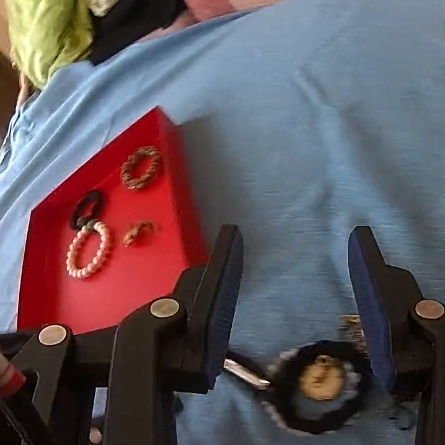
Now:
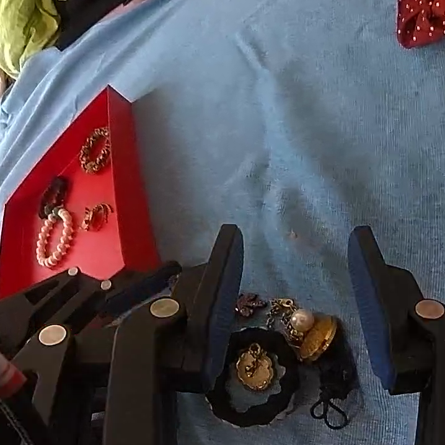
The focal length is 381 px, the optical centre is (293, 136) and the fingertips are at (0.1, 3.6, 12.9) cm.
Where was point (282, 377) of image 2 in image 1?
[357, 384]
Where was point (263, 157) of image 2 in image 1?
[326, 187]
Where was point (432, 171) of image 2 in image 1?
out of view
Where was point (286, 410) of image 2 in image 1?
[354, 416]
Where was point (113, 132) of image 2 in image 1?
[162, 152]
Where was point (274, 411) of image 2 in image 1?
[343, 417]
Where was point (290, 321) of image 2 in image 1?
[359, 334]
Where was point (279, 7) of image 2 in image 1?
[338, 48]
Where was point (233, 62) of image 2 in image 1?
[292, 95]
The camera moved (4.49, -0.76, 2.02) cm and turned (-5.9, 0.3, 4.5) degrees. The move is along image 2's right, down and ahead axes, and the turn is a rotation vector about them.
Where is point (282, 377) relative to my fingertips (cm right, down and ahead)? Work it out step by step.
Same point in image 1: (357, 384)
Lens distortion: too large to triangulate
Depth: about 15.3 cm
Right of the camera: about -0.5 cm
Down from the camera: about 11.4 cm
Offset = (right, down, depth) - fingertips = (-0.5, 11.4, 15.3) - (0.1, 3.6, 12.9) = (-0.6, 7.8, 2.4) cm
Between the fingers? no
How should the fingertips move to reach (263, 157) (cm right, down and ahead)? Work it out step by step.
Same point in image 1: (326, 187)
Lens distortion: small
Corrected for the turn = (326, 187) rotated by (5.9, -0.3, -4.5) degrees = (326, 145)
Disparity in x = 326 - 263 = 63 px
Pixels from centre = 326 - 293 = 33 px
Depth = (focal length * move right - pixels from centre * move ahead) / disparity = (381 * 4.49 - 33 * 2.02) / 63 = (1710.69 - 66.66) / 63 = 1644.03 / 63 = 26.1 cm
Right of the camera = (x - centre x) * depth / focal length = (263 - 293) * 26.1 / 381 = -2.1 cm
Down from the camera = (y - centre y) * depth / focal length = (157 - 136) * 26.1 / 381 = 1.4 cm
Offset = (right, down, depth) - fingertips = (-2.1, 1.4, 26.1) - (0.1, 3.6, 12.9) = (-2.2, -2.2, 13.2) cm
Between the fingers? no
